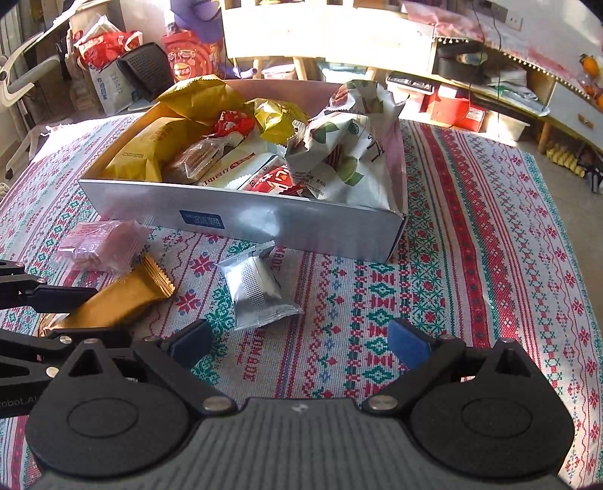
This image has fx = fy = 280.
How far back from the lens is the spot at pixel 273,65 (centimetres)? 94.6
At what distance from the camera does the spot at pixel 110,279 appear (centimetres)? 17.4
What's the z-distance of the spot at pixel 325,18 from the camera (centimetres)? 70.2
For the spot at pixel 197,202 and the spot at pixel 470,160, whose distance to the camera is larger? spot at pixel 470,160
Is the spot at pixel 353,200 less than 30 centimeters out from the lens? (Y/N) Y.
